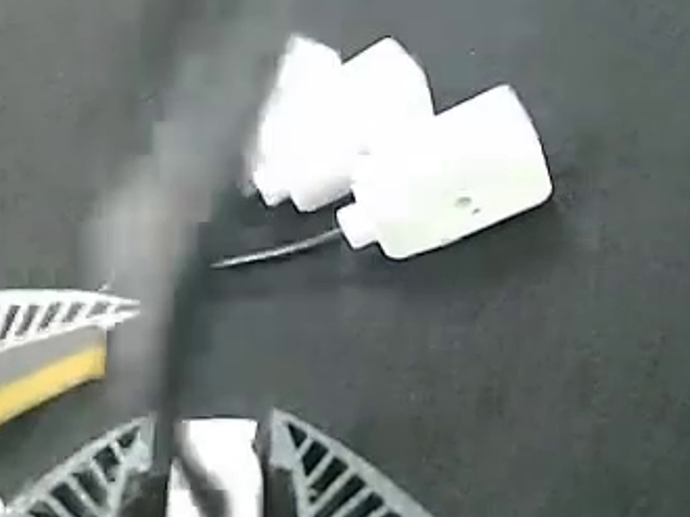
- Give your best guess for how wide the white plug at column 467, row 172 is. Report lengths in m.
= 0.031
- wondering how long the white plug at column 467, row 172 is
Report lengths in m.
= 0.055
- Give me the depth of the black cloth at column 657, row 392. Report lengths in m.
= 0.215
